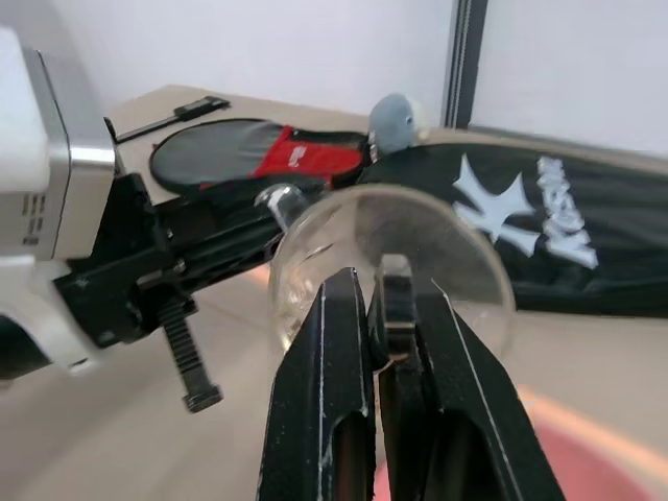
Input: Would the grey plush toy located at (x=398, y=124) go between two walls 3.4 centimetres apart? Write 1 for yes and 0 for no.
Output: 0
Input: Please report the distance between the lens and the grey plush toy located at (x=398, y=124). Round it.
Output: Approximately 45 centimetres.
